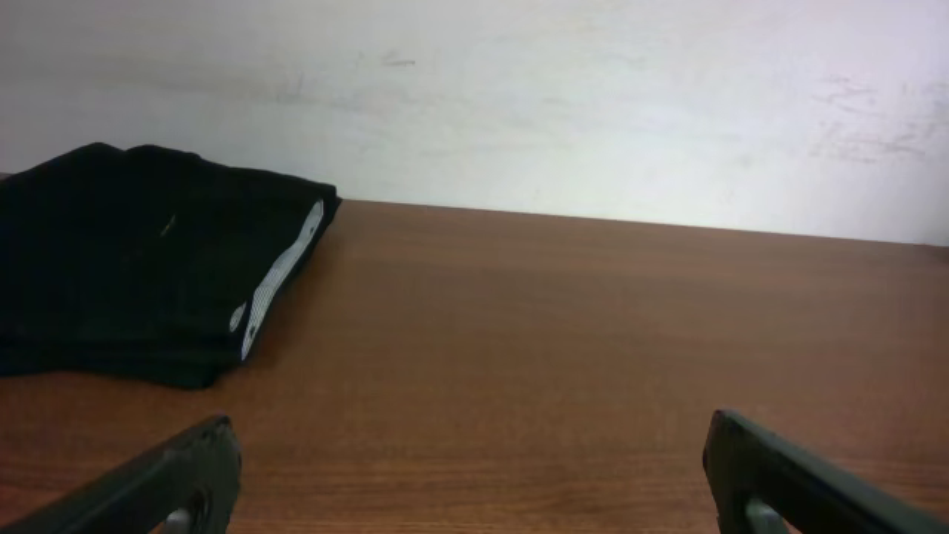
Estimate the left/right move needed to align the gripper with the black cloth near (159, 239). left by 26.9 cm
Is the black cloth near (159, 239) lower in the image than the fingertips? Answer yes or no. no
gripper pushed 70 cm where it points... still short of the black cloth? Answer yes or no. no
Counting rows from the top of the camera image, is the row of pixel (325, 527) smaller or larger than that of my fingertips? larger
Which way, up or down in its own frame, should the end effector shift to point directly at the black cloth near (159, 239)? down
